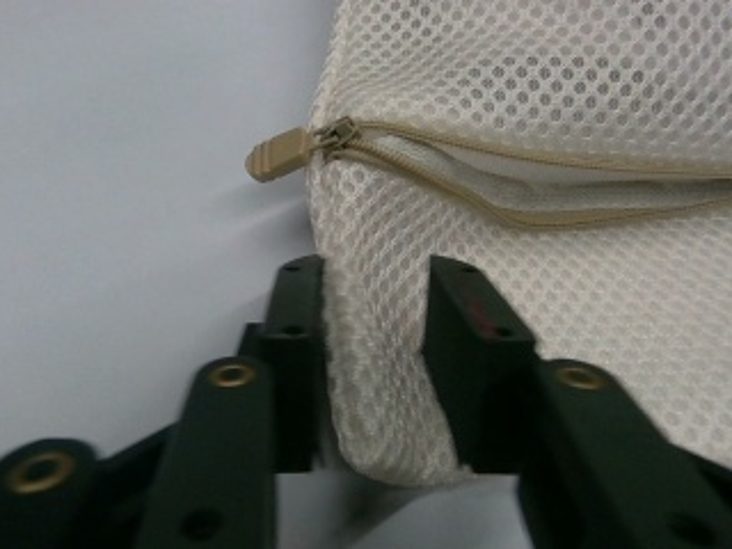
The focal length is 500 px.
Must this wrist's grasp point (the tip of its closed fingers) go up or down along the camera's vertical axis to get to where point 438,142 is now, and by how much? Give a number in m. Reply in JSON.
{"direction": "up", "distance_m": 0.040}

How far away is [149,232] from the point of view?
12.3 cm

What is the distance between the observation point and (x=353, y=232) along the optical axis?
0.11 metres

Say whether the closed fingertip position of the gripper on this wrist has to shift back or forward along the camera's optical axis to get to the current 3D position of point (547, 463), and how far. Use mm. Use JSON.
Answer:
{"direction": "back", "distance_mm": 49}

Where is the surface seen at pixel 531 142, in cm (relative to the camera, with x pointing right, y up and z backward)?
(4.2, 3.4, -13.0)

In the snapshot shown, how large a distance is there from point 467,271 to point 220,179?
0.245ft

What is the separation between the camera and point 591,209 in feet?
0.47

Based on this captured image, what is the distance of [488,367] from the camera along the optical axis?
0.07m

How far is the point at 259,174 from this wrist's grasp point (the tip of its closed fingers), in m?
0.04

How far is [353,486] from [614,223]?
10.2 cm

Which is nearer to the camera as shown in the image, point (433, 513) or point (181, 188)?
point (433, 513)

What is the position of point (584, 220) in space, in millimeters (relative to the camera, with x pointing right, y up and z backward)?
(59, 15, -139)

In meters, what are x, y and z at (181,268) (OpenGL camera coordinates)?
(-0.045, 0.001, -0.119)

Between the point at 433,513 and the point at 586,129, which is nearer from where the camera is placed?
the point at 433,513

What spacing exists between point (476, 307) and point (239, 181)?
0.264ft

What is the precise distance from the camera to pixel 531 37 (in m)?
0.14

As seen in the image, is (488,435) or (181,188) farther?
(181,188)

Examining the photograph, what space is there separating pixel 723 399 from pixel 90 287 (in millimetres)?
144

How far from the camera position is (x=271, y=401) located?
0.06m

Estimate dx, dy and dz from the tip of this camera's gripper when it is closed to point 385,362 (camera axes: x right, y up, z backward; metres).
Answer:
(0.003, -0.010, 0.014)

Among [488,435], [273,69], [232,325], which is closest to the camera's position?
[488,435]

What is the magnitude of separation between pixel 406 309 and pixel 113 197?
3.28 inches

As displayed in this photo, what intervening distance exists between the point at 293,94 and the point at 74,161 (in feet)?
0.22

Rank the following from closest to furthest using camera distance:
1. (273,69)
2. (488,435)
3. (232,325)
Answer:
(488,435) < (232,325) < (273,69)

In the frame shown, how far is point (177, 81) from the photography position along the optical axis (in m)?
0.15

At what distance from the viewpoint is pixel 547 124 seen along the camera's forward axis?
131 mm

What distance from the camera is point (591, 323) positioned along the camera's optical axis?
121mm
